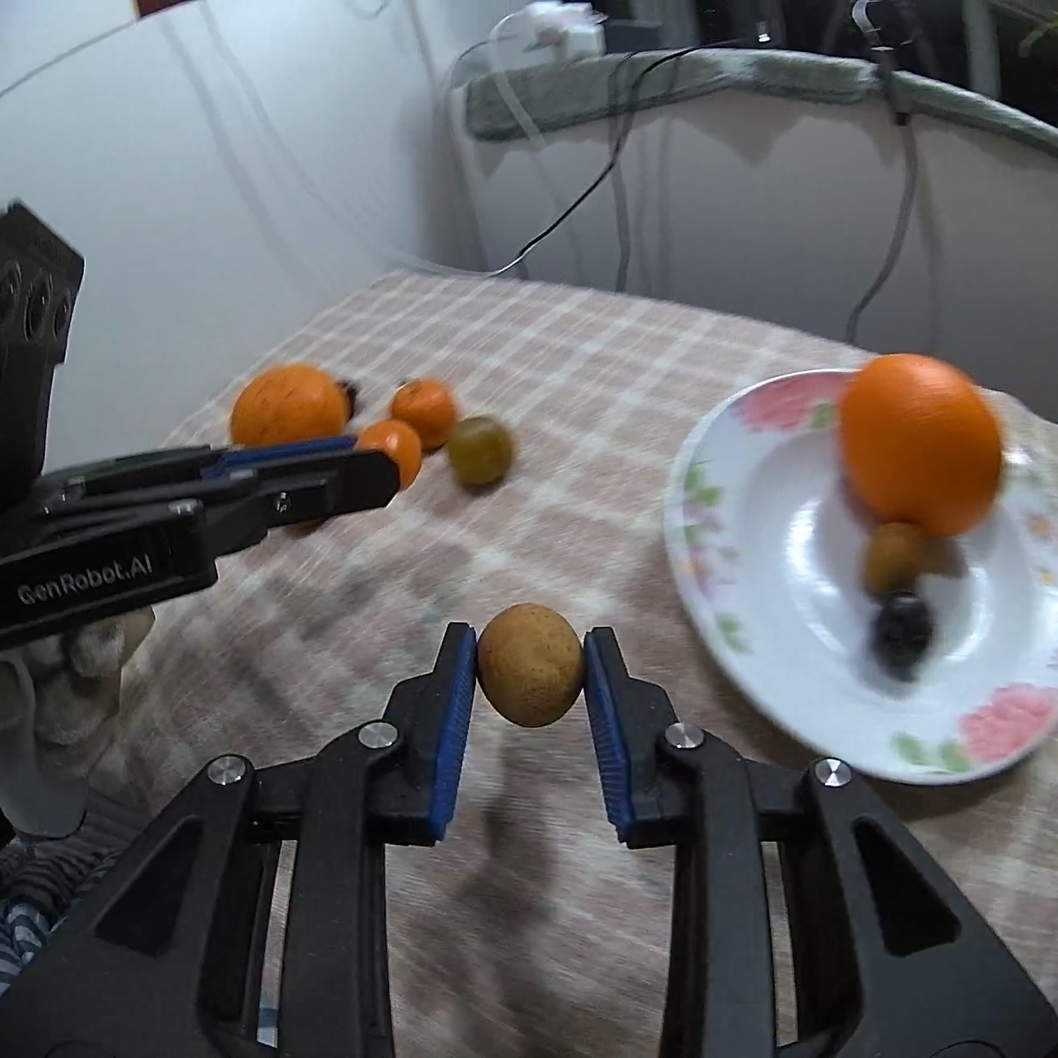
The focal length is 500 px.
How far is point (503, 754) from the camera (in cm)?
14.6
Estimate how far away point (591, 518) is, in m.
0.209
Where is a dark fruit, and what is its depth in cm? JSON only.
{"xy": [901, 630], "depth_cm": 12.1}
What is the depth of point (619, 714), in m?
0.087
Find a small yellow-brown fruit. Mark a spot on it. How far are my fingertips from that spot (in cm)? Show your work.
Where the fingertips would meet: pixel (528, 652), depth ≈ 12.9 cm
Small yellow-brown fruit: pixel (530, 652), depth ≈ 11.0 cm
Forward = object depth − fingertip depth = 11.0 − 12.9 = -1.9 cm
Right of the fingertips ≈ 0.0 cm
Down from the fingertips ≈ -0.5 cm
Distance = √(forward² + right² + down²) = √((-1.9)² + 0.0² + (-0.5)²) = 2.0 cm
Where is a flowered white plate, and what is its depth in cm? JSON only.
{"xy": [765, 531], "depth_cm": 17.3}
